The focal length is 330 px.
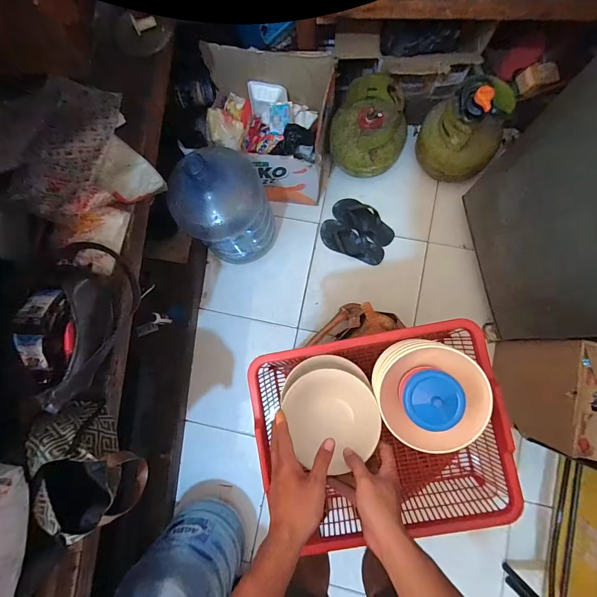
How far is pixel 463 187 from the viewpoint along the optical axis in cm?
115.6

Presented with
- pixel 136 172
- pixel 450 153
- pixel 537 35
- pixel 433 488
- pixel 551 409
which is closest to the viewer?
pixel 433 488

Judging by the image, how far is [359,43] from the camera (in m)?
0.993

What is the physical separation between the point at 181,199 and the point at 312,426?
636 millimetres

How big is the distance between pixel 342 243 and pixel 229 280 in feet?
1.461

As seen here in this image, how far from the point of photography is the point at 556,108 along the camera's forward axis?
66.4 centimetres

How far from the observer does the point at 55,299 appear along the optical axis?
601mm

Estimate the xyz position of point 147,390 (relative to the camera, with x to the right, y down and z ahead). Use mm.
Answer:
(-487, 297, 1057)

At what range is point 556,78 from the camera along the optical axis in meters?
1.040

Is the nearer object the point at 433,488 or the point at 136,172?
the point at 433,488

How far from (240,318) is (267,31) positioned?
3.197 ft

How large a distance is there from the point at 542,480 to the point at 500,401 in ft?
2.815

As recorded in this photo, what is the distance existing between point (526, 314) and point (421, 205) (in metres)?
0.506

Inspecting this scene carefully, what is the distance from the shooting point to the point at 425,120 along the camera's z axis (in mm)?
1072

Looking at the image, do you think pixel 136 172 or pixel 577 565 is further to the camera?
pixel 577 565

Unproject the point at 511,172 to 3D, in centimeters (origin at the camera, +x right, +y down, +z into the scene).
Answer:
(53.5, -31.6, 82.3)

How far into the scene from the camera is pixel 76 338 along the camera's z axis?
61.4cm

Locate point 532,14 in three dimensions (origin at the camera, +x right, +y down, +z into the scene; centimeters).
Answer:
(58.0, -70.3, 81.4)

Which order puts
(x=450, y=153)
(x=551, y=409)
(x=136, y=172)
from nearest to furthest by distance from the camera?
(x=136, y=172), (x=551, y=409), (x=450, y=153)

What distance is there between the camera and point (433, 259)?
45.81 inches

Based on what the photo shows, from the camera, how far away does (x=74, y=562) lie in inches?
26.85

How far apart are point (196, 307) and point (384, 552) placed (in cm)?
98.7

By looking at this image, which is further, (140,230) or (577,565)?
(577,565)
